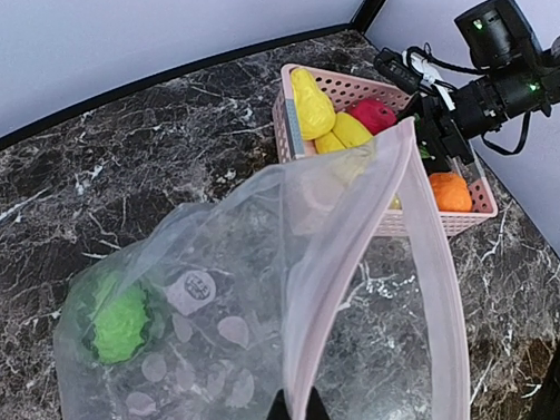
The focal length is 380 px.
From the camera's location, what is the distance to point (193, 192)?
42.5 centimetres

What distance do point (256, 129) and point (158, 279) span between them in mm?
253

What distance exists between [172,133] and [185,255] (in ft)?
0.597

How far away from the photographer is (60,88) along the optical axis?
40.6cm

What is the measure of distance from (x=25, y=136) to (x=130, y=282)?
9.35 inches

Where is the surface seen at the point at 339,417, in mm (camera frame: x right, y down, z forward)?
(60, 217, 357)

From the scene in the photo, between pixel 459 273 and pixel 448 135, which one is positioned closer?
pixel 448 135

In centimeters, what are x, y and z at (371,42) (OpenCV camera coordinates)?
(20.4, -37.4, 78.4)

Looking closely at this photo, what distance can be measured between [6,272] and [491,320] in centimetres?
61.1

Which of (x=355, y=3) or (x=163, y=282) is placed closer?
(x=163, y=282)

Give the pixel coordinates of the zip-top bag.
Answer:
[220, 299]

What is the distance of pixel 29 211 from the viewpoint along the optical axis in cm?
34.7

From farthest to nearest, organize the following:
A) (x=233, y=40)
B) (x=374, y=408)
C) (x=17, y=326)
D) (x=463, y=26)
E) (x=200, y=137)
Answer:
1. (x=233, y=40)
2. (x=200, y=137)
3. (x=374, y=408)
4. (x=463, y=26)
5. (x=17, y=326)

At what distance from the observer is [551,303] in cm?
54.2

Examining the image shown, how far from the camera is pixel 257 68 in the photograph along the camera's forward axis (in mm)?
561

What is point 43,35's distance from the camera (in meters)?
0.328

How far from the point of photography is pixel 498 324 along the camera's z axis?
1.579 feet

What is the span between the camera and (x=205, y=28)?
0.503m
